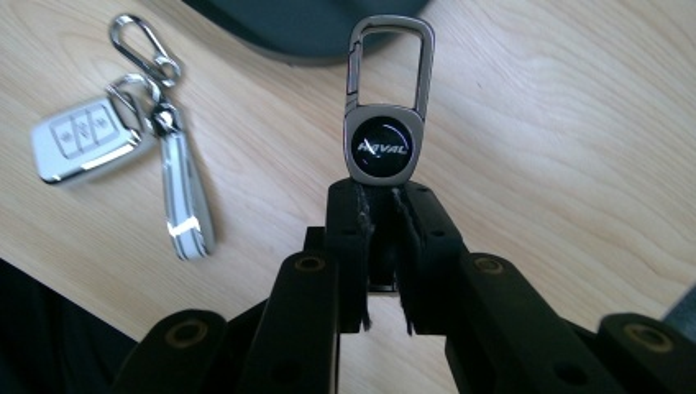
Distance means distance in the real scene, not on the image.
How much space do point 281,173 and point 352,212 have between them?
133 millimetres

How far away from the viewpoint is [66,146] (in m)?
0.188

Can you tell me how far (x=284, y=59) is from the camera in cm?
20.3

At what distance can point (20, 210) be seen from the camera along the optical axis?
0.710ft

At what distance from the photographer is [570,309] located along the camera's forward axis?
23.2cm

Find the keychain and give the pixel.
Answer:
(386, 123)

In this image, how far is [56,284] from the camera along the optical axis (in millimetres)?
224

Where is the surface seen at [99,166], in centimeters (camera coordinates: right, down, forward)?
(-13.2, -1.6, 18.9)

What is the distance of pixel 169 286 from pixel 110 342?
9.2cm

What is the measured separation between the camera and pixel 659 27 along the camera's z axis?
0.667 ft

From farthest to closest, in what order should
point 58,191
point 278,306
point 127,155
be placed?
point 58,191 → point 127,155 → point 278,306

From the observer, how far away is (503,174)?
21.6cm

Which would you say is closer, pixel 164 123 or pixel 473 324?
pixel 473 324

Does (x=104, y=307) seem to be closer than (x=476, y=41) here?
No

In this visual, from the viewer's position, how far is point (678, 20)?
203mm

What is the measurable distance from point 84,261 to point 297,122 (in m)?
0.160

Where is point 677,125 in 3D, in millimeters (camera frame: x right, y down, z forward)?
(198, -43, 213)

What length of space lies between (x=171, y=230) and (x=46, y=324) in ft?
0.555
